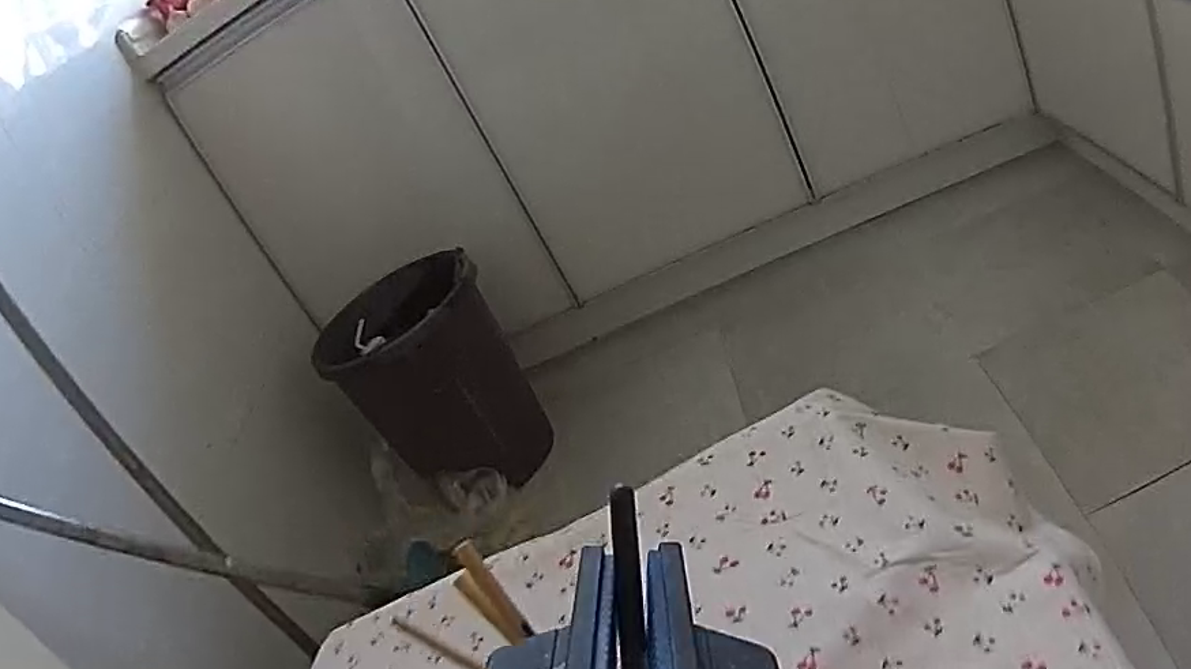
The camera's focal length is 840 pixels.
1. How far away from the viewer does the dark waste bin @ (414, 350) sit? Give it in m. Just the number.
1.012
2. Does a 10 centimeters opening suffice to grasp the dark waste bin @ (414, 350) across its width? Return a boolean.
false
